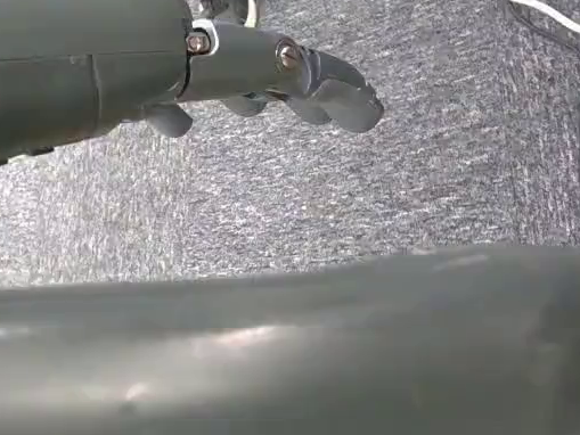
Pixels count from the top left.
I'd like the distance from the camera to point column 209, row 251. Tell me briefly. I'd say 47.4 centimetres.
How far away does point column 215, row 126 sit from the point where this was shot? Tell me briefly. 50.0 centimetres.
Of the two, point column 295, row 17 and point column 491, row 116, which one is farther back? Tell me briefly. Probably point column 295, row 17.
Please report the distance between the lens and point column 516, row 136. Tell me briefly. It's 39.9 centimetres away.
